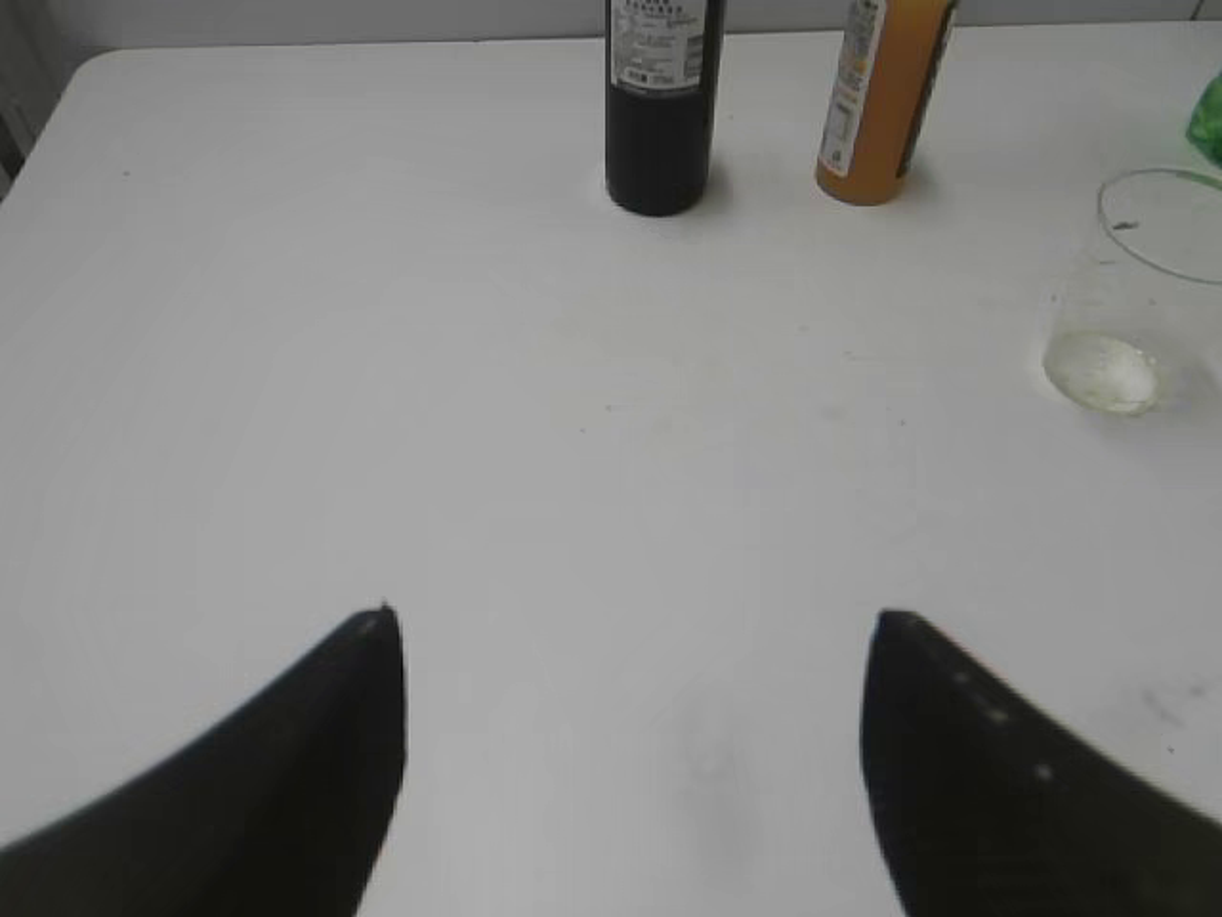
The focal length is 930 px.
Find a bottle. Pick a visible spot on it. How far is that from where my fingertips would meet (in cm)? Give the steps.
Where the fingertips would meet: pixel (633, 685), depth ≈ 12.0 cm
Bottle: pixel (892, 48), depth ≈ 45.9 cm
Forward = object depth − fingertip depth = 45.9 − 12.0 = 33.9 cm
Right of the fingertips ≈ 13.2 cm
Down from the fingertips ≈ -21.9 cm
Distance = √(forward² + right² + down²) = √(33.9² + 13.2² + (-21.9)²) = 42.5 cm
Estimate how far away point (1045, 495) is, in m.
0.389
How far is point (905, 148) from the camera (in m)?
0.506
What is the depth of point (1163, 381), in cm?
41.6
